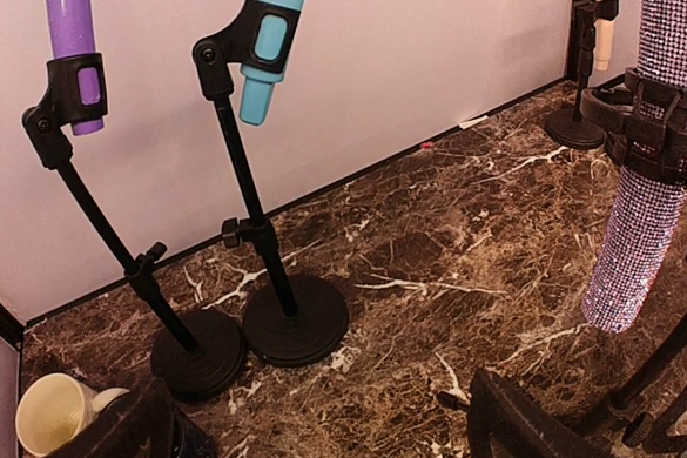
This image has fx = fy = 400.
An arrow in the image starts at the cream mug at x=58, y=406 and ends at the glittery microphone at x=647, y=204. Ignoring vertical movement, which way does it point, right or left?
right
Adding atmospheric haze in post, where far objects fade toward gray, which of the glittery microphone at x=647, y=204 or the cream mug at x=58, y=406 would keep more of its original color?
the glittery microphone
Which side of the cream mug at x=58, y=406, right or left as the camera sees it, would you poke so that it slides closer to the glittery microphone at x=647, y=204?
left
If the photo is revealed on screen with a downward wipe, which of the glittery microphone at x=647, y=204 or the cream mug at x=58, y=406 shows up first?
the glittery microphone
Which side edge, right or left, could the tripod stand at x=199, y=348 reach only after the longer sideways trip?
right
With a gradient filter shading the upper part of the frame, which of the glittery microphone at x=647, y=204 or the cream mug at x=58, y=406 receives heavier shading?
the glittery microphone
